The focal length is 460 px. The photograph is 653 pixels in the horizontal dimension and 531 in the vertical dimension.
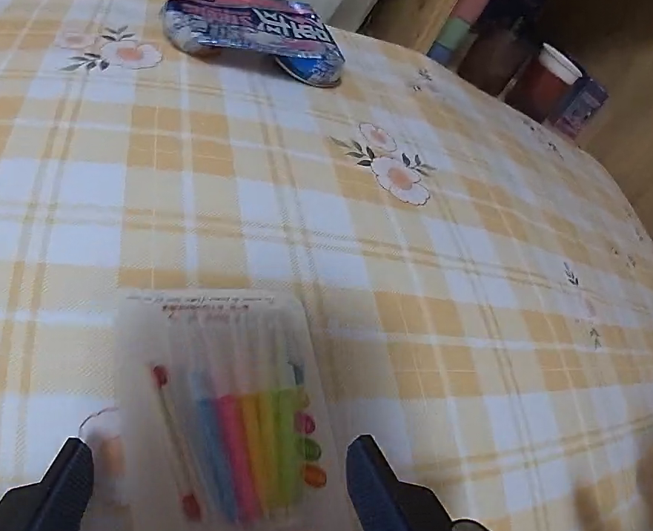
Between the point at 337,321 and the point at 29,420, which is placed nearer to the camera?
the point at 29,420

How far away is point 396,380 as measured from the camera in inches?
6.89

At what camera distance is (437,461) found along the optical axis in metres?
0.161

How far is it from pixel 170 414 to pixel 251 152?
0.138 meters

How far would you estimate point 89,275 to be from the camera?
14.2 cm

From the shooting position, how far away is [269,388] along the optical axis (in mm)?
147

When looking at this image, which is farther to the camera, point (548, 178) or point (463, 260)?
point (548, 178)

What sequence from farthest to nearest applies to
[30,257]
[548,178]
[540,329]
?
[548,178], [540,329], [30,257]

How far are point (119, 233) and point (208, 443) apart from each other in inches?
3.34

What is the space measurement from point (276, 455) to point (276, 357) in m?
0.035

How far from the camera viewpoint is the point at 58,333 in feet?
0.408

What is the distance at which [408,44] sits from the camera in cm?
43.8

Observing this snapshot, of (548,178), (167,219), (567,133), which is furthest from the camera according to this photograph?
(567,133)

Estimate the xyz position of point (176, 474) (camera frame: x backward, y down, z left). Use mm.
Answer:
(-116, 60, 41)

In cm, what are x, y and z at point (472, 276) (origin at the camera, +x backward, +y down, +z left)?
(-24.0, 0.4, -8.0)

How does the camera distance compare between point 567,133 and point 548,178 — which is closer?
point 548,178

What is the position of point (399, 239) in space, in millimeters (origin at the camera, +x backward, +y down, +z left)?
(-228, -13, -37)

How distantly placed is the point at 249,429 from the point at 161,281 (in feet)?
0.198

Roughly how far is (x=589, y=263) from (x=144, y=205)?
34.8 centimetres

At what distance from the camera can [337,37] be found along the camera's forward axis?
0.379 metres

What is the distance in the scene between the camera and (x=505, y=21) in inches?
26.87

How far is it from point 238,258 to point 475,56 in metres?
0.518

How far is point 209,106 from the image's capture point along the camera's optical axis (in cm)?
23.0
